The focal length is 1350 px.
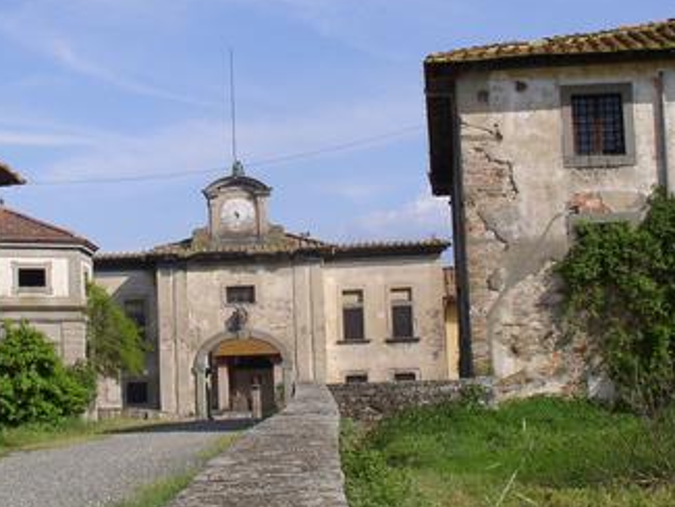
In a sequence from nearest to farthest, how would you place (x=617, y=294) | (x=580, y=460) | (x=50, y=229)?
(x=580, y=460)
(x=617, y=294)
(x=50, y=229)

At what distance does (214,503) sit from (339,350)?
4228 cm

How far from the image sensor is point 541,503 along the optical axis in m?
11.5

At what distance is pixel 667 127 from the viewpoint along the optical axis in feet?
72.4

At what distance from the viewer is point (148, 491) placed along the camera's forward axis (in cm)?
1149

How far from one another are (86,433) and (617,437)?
1621 cm

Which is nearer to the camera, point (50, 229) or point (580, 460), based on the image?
point (580, 460)

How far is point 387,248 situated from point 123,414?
10.6 m

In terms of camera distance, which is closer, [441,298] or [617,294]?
[617,294]

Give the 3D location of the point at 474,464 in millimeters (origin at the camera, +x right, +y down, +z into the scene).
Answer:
(1568, 2430, 15892)

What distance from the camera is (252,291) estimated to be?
150 ft

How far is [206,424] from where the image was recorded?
32.3 meters

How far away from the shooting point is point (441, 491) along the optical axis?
11963 mm

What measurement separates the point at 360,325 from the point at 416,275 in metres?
2.56

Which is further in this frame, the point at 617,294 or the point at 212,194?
the point at 212,194

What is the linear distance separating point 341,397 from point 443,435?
1.61 meters

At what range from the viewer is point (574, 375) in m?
21.5

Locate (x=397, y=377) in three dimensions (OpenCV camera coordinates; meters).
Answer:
(2.02, 4.19, 46.45)

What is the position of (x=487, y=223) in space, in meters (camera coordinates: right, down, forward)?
(2.37, -0.48, 21.88)

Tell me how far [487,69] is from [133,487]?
11.4m

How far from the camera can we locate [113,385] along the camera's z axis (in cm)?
4561

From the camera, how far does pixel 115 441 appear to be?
2385 cm

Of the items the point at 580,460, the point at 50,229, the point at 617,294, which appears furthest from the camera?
the point at 50,229
